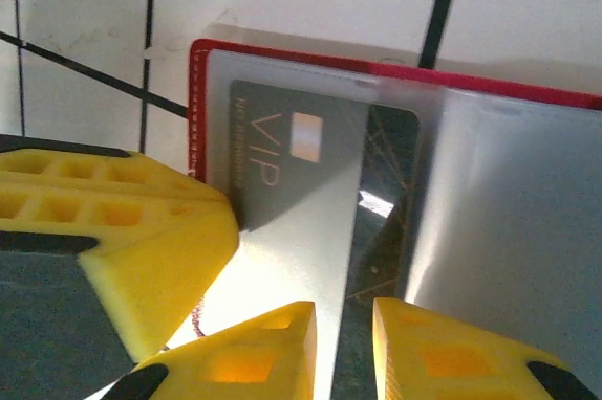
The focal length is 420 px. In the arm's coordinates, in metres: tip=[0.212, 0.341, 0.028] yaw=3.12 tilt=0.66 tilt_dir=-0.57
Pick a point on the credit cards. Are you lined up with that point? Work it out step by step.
Credit cards: pixel (314, 216)
Spot straight below the gripper: (363, 305)
Gap right in the picture ≈ -0.013 m
Gap up in the picture ≈ 0.022 m
Picture right, in the arm's axes = (cos(yaw), sin(yaw)) = (cos(3.12), sin(3.12)) = (-1.000, 0.022)
Picture up, in the arm's axes = (-sin(yaw), cos(yaw)) = (-0.022, -1.000)
Move = gap right × picture right + gap up × picture up = -0.013 × (-1.000, 0.022) + 0.022 × (-0.022, -1.000) = (0.013, -0.022) m
Target = tip + move = (0.212, 0.341) + (0.013, -0.022) = (0.225, 0.319) m
Length of the move = √(0.013² + (-0.022)²) = 0.026 m
Lined up (within 0.02 m)? 0.026 ≥ 0.02, so no
